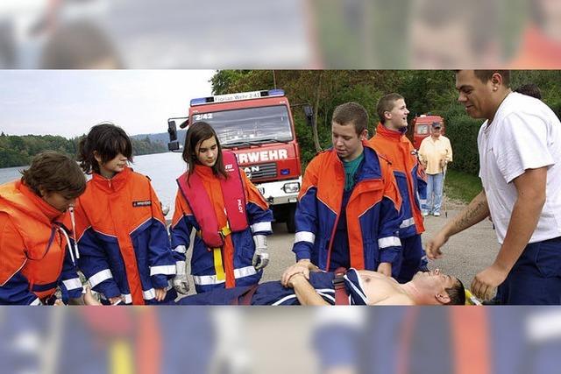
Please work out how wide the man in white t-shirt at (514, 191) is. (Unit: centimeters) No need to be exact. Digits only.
57
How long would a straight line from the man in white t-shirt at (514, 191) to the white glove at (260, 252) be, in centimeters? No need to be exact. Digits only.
150
